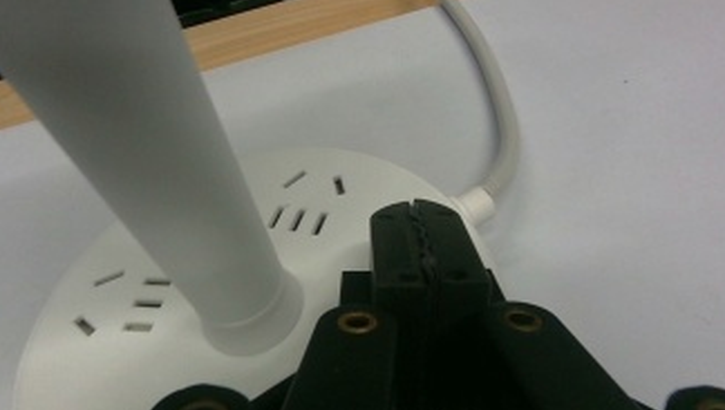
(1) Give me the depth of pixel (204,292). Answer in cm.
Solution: The depth of pixel (204,292) is 9.3 cm.
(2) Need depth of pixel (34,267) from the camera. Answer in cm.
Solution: From the lens, pixel (34,267) is about 17.6 cm away.
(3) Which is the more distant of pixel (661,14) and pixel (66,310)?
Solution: Between pixel (661,14) and pixel (66,310), the greater distance from the camera belongs to pixel (661,14).
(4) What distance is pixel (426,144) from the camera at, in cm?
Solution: The camera sees pixel (426,144) at a depth of 18.8 cm.
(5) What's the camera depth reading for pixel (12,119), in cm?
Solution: The camera's distance to pixel (12,119) comes out to 27.0 cm.
